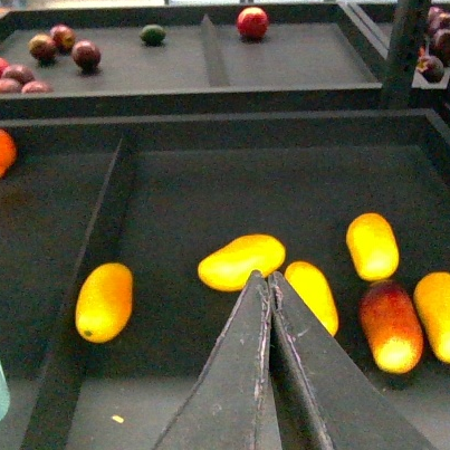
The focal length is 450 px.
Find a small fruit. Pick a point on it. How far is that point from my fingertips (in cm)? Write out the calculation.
Where the fingertips would meet: at (264, 287), depth ≈ 10.0 cm
Small fruit: at (225, 270), depth ≈ 59.7 cm
Forward = object depth − fingertip depth = 59.7 − 10.0 = 49.7 cm
Right of the fingertips ≈ -1.4 cm
Down from the fingertips ≈ 8.9 cm
Distance = √(forward² + right² + down²) = √(49.7² + (-1.4)² + 8.9²) = 50.5 cm
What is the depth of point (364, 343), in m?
0.534
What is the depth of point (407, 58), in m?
0.843
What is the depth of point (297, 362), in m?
0.072
